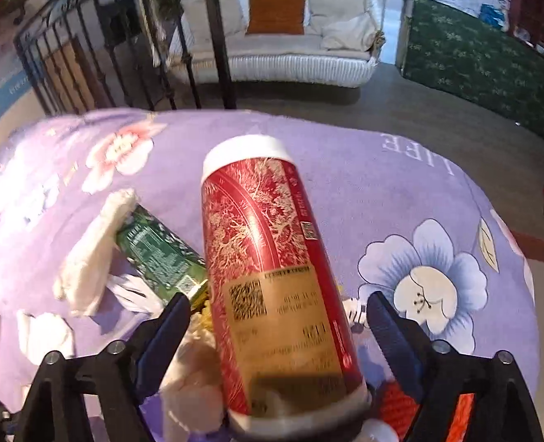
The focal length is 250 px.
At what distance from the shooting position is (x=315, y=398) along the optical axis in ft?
0.28

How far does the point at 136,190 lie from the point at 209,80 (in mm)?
1146

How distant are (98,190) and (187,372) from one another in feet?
0.97

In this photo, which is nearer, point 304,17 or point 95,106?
point 95,106

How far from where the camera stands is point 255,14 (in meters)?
1.21

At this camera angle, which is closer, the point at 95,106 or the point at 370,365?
the point at 370,365

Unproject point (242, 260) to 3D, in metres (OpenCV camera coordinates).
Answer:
(-0.013, 0.018, 0.114)

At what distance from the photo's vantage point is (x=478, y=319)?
0.526ft

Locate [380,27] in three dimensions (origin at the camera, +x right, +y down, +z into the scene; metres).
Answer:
(0.500, -0.918, 0.856)

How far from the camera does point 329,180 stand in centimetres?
25.3

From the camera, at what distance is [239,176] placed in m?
0.13

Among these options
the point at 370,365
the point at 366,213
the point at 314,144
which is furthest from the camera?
the point at 314,144

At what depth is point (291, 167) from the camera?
0.471 feet

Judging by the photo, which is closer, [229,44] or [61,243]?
[61,243]

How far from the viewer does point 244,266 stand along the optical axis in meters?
0.11

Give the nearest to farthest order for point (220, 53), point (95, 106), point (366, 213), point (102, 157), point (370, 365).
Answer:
point (370, 365), point (366, 213), point (102, 157), point (220, 53), point (95, 106)

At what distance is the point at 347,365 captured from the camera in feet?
0.32

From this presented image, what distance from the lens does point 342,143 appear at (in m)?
0.28

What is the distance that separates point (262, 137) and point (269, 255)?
7.3cm

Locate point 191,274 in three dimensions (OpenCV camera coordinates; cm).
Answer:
(-5.7, 3.7, 17.0)

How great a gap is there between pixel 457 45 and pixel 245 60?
61.28 inches

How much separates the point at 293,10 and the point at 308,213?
161.8 cm

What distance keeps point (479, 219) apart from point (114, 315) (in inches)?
15.15
